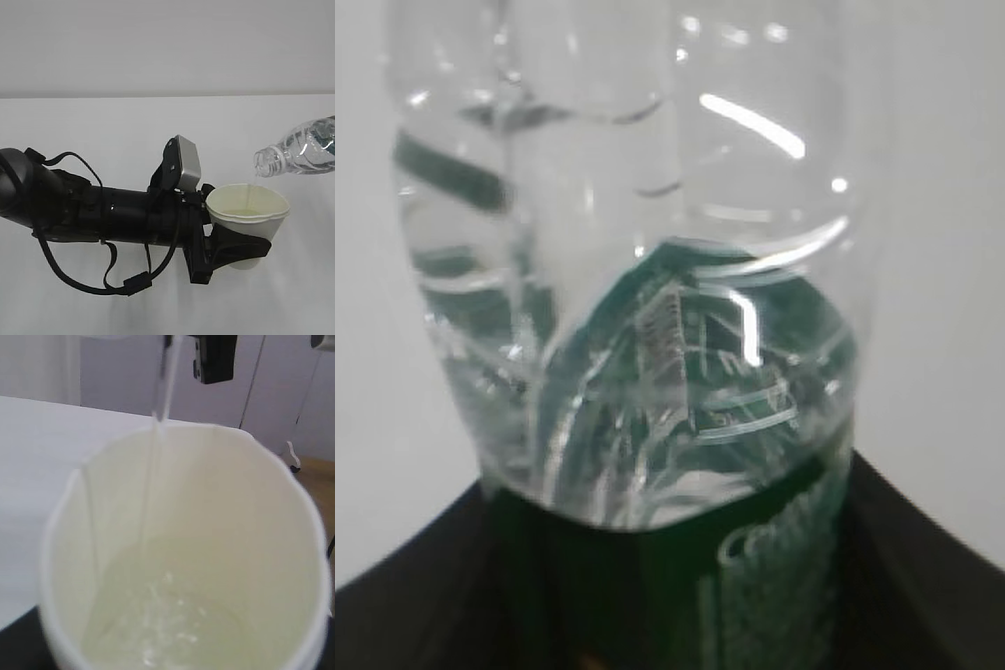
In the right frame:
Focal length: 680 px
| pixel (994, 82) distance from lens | 24.3 centimetres |
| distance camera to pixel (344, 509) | 23.1 centimetres |
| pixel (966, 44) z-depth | 24.2 centimetres |
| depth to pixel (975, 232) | 24.6 centimetres |
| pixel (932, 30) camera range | 24.1 centimetres |
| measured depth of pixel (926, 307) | 24.6 centimetres |
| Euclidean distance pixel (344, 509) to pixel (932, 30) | 26.0 centimetres |
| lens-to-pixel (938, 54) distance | 24.2 centimetres |
